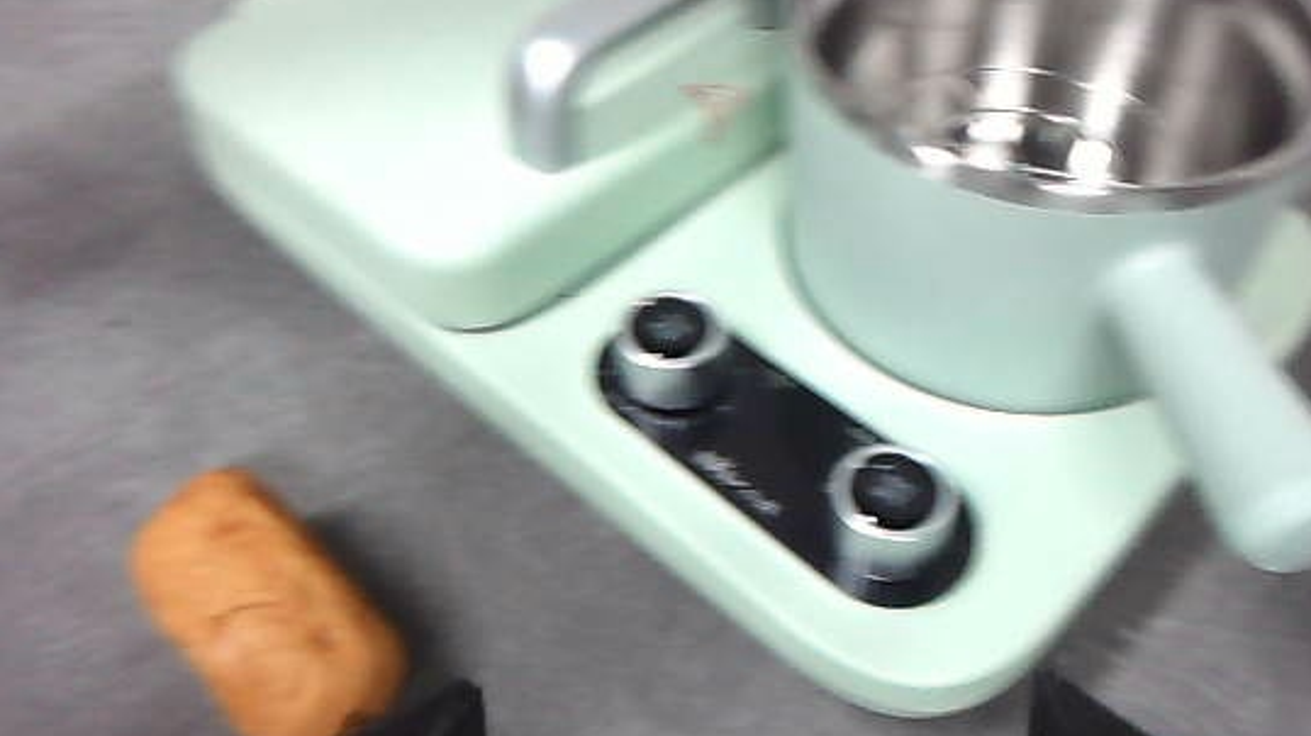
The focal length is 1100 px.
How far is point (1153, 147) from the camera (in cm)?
37.2
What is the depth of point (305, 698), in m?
0.298
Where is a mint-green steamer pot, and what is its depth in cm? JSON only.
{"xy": [1063, 98], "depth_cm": 38.1}
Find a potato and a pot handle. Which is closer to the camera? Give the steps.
Potato: pixel (288, 647), depth ≈ 30.0 cm
Pot handle: pixel (1285, 495), depth ≈ 24.2 cm
Compare the depths: 24.2 < 30.0
Closer to the camera: pot handle
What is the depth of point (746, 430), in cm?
33.0
